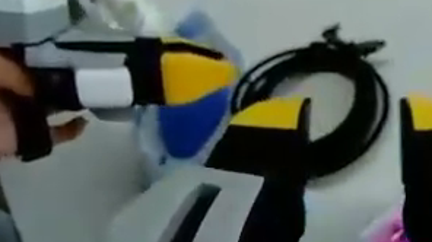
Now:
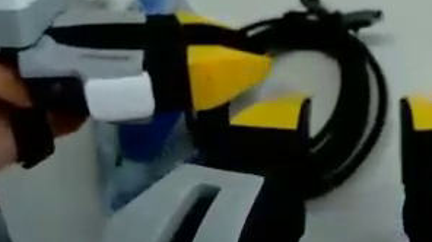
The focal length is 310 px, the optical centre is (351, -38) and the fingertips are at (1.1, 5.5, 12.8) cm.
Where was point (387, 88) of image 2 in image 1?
[389, 99]
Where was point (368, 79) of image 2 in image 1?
[376, 94]
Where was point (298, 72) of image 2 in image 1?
[317, 88]
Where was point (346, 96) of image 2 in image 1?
[359, 103]
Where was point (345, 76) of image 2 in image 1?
[358, 93]
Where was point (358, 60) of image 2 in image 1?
[369, 80]
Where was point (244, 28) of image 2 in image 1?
[274, 56]
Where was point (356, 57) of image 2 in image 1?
[367, 78]
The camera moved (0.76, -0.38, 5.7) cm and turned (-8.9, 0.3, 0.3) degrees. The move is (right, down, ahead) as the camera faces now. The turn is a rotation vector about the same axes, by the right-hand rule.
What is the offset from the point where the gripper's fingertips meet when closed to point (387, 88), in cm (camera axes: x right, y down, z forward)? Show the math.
In image 1: (389, 99)
Lens distortion: too large to triangulate
Estimated depth ≈ 14.5 cm
Right of the camera ≈ 1.8 cm
Down from the camera ≈ 6.3 cm
From the fingertips = (right, down, depth) − fingertips = (1.8, 6.3, 14.5) − (1.1, 5.5, 12.8) = (0.7, 0.8, 1.7) cm
If I closed now, would that point be between the fingertips? no
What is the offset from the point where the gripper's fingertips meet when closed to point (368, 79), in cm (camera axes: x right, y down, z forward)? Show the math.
In image 1: (376, 94)
Lens distortion: too large to triangulate
Estimated depth ≈ 14.2 cm
Right of the camera ≈ 0.8 cm
Down from the camera ≈ 5.7 cm
From the fingertips = (right, down, depth) − fingertips = (0.8, 5.7, 14.2) − (1.1, 5.5, 12.8) = (-0.3, 0.2, 1.4) cm
If I closed now, would that point be between the fingertips? maybe
